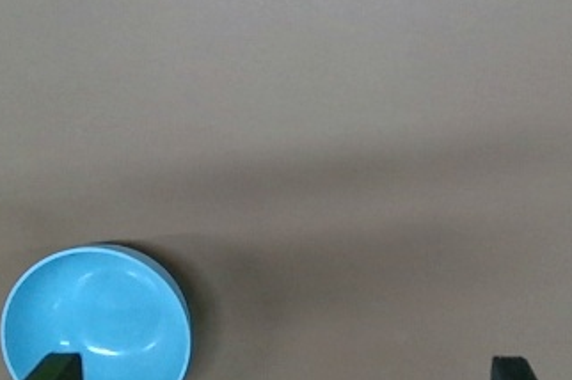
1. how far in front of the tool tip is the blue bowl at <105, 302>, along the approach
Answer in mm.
Still 354mm.
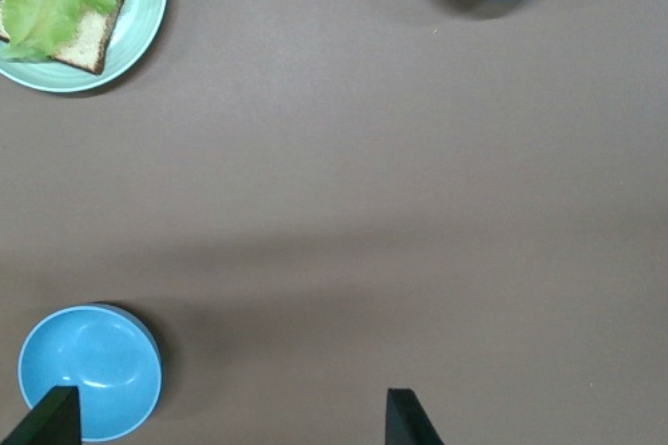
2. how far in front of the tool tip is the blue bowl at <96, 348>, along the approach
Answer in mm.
Still 354mm.
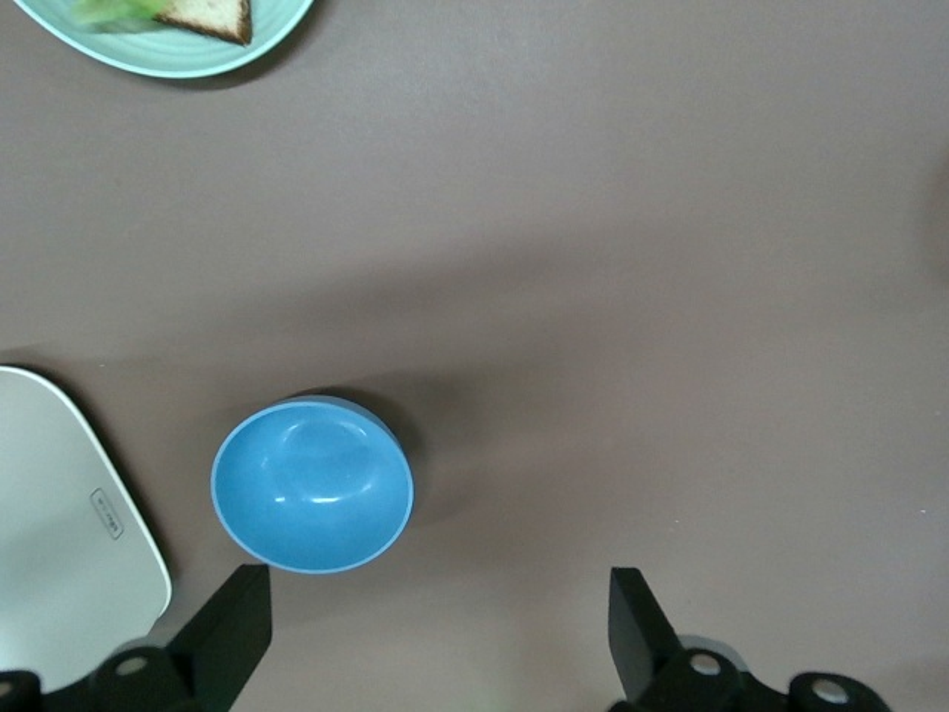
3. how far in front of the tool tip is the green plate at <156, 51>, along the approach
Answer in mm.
Still 191mm.
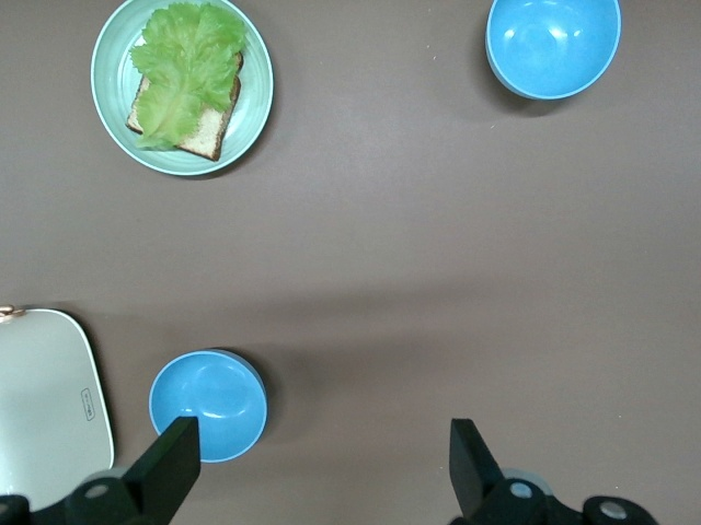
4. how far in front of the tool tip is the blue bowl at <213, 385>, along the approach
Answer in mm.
Still 352mm.
